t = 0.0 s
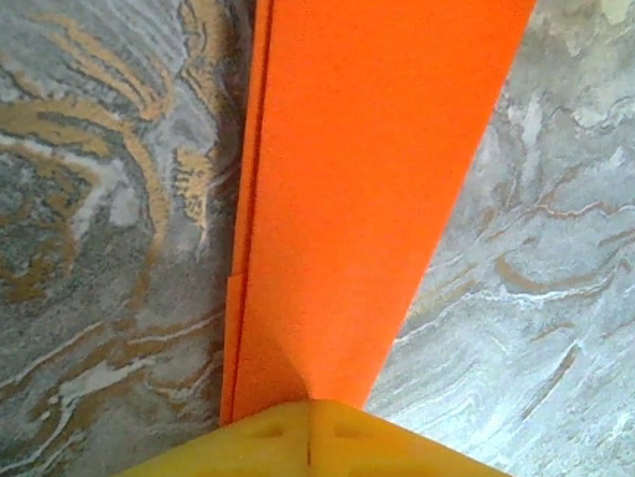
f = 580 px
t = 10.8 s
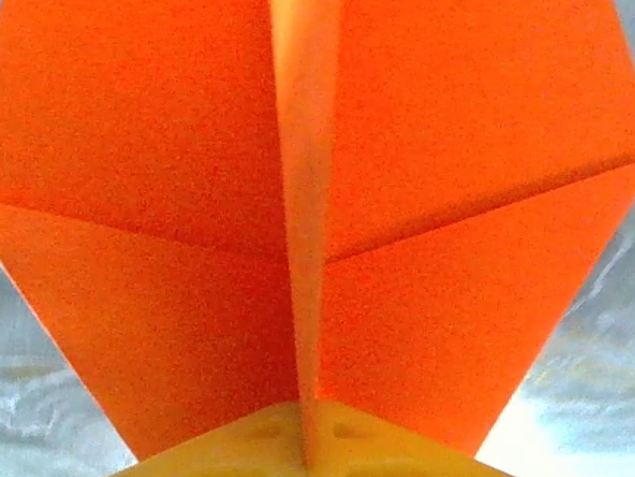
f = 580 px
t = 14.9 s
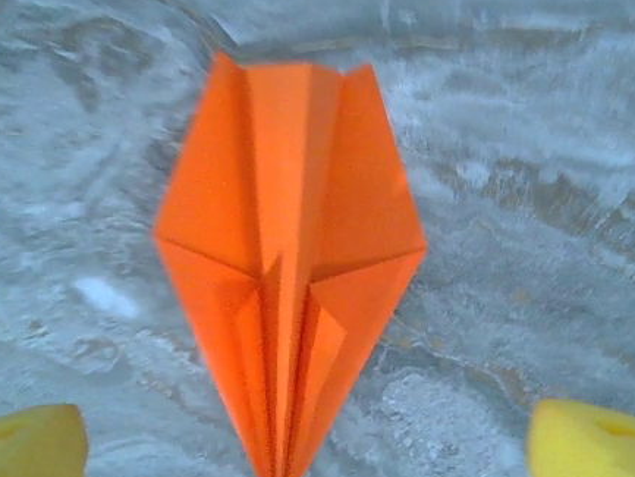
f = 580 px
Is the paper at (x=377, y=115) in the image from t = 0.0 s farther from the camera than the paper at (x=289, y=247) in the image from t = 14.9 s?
no
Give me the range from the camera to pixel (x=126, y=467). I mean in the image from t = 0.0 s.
~7.7 cm
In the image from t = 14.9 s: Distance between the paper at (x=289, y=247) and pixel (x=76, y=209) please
~10.9 cm
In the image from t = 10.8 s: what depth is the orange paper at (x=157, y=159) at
~7.8 cm
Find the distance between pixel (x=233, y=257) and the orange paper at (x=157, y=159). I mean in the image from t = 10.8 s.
~1.7 cm
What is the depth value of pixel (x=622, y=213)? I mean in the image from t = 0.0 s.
~14.0 cm
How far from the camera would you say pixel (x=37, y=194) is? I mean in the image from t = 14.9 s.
~26.6 cm
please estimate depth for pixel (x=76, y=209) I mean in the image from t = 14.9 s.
~26.8 cm
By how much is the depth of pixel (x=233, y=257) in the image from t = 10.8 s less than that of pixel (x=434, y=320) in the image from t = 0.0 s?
2.7 cm
